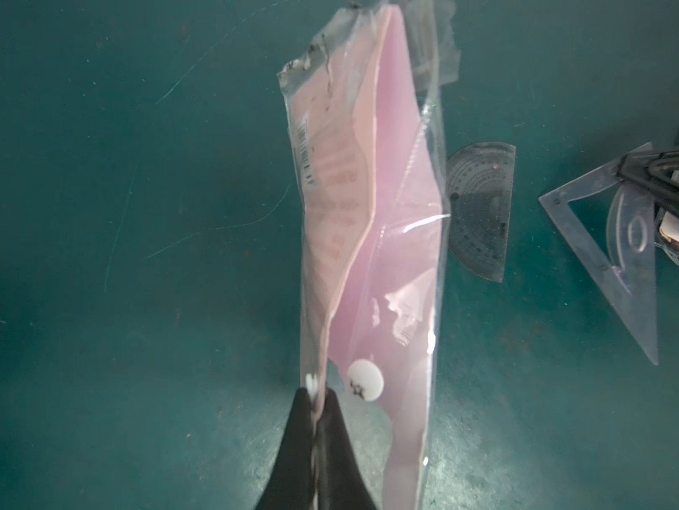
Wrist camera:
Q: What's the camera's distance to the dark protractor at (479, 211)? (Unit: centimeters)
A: Around 21.5 centimeters
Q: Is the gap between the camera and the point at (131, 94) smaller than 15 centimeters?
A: No
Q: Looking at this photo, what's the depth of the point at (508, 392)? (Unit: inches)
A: Around 7.9 inches
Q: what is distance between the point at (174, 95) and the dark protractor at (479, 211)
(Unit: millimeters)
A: Around 235 millimeters
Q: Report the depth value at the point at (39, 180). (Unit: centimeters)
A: Around 17.5 centimeters
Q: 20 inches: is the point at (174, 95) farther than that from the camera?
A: No
